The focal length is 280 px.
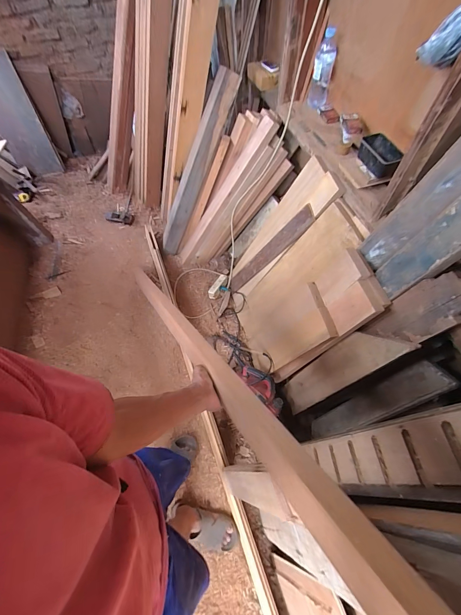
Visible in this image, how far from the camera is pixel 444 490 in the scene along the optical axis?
0.436 m

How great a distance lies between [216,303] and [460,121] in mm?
1187

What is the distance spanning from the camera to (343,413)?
113.9 centimetres

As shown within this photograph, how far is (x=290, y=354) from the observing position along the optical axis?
43.77 inches

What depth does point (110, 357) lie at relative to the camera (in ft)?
4.747

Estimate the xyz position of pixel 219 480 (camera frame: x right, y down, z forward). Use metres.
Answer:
(-0.045, 0.728, 1.176)

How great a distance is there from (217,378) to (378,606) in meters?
0.416

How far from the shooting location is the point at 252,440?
51.1cm

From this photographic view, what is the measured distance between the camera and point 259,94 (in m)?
1.328

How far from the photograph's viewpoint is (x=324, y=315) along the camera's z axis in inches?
35.24

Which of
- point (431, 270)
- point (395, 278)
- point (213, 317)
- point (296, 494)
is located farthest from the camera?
point (213, 317)

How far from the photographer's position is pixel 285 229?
1150mm

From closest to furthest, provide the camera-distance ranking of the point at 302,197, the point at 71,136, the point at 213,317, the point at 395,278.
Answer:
the point at 395,278, the point at 302,197, the point at 213,317, the point at 71,136

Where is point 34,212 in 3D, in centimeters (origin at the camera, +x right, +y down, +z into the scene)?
(-125.2, -60.4, 178.3)

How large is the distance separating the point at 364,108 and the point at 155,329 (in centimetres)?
127.1

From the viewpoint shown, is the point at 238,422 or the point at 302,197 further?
the point at 302,197

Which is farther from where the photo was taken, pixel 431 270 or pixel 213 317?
pixel 213 317

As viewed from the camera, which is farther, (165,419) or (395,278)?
(395,278)

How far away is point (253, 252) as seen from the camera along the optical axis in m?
1.355

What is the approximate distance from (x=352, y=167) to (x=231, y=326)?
2.961ft

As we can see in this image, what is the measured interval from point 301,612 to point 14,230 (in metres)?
2.090

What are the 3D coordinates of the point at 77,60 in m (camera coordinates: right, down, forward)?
(-0.952, -1.530, 1.732)

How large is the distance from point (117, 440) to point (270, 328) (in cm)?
95.6
